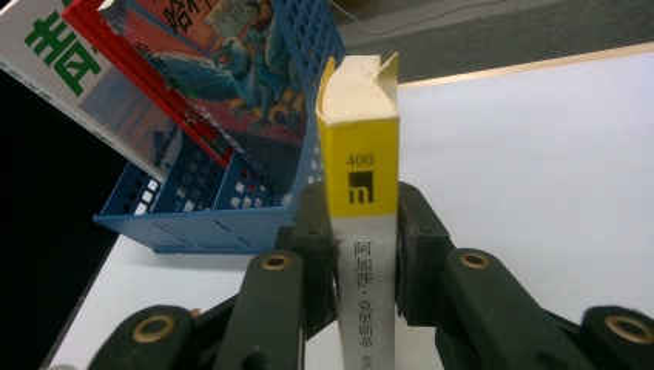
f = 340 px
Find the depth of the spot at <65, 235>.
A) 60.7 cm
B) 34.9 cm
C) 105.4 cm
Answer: C
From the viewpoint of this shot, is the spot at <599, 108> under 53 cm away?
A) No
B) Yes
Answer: B
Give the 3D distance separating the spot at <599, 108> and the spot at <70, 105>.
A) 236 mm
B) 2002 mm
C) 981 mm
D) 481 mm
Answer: D
